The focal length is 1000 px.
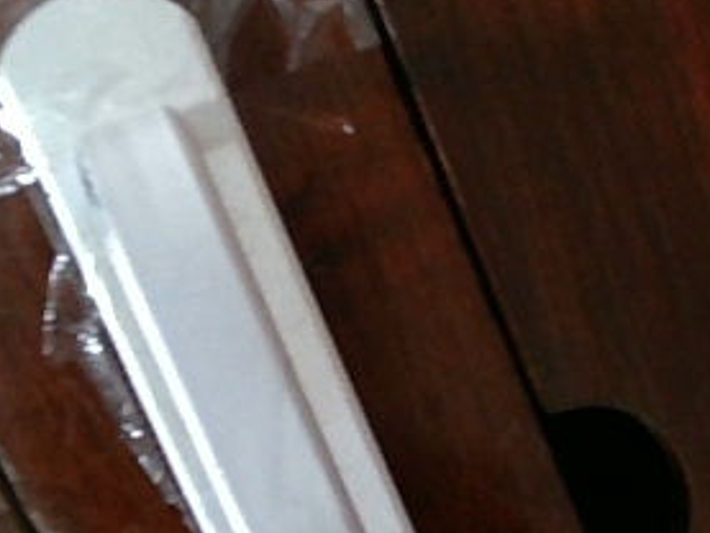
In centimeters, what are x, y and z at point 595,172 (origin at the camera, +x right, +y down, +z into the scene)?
(4.5, -1.7, 18.1)

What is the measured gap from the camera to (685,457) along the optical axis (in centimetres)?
19.0

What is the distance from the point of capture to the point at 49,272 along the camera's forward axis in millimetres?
166

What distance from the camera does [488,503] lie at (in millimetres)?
181

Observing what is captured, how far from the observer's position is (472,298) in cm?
17.8

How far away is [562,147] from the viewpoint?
18.0cm

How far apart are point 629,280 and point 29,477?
0.11 m

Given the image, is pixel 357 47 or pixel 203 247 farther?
pixel 357 47

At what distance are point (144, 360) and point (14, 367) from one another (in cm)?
3.3

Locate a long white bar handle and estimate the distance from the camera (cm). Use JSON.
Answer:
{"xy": [188, 321], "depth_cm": 13.5}

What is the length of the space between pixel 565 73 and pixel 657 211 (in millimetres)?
32

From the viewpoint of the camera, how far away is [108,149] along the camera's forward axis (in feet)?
0.44

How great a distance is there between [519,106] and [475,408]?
0.06 metres

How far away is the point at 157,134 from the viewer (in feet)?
0.44

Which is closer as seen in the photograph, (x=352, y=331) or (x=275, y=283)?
(x=275, y=283)

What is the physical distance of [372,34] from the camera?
0.565ft

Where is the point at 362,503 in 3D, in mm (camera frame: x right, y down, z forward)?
(1, 34, 143)
